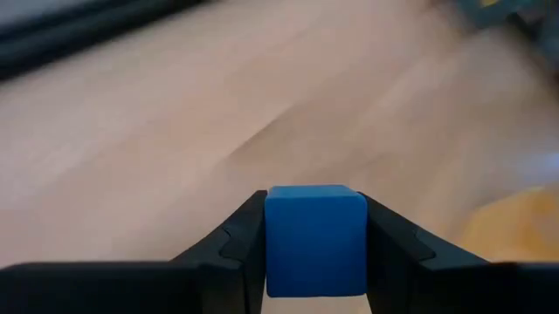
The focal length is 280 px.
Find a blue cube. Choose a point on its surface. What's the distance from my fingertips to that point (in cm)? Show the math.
Where the fingertips would meet: pixel (308, 209), depth: about 11.0 cm
Blue cube: pixel (315, 214), depth: about 8.3 cm
Ahead = object depth - fingertip depth = 8.3 - 11.0 = -2.7 cm
Right of the fingertips: about 0.0 cm
Down from the fingertips: about -0.3 cm
Total distance = sqrt(ahead^2 + right^2 + down^2) = sqrt((-2.7)^2 + 0.0^2 + (-0.3)^2) = 2.7 cm
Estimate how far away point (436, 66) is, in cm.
33.9
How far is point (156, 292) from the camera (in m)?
0.04
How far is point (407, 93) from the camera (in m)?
0.30
